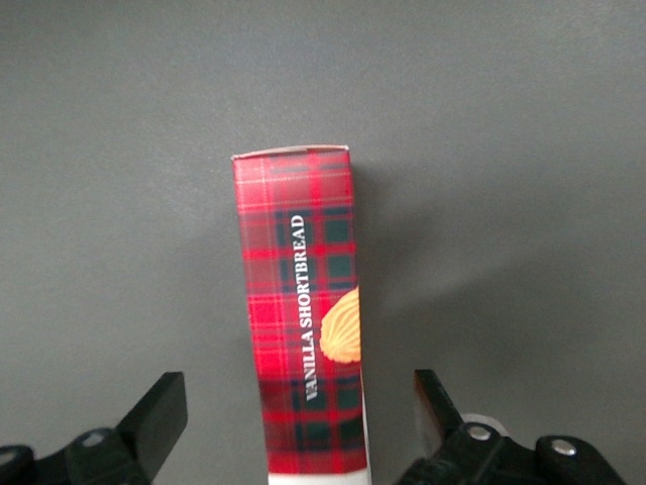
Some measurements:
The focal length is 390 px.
| front-most of the red cookie box, the spot at (519, 211) | red cookie box |
| distance camera to the spot at (159, 251) (inches) | 9.4 |
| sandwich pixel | no sandwich in this image |
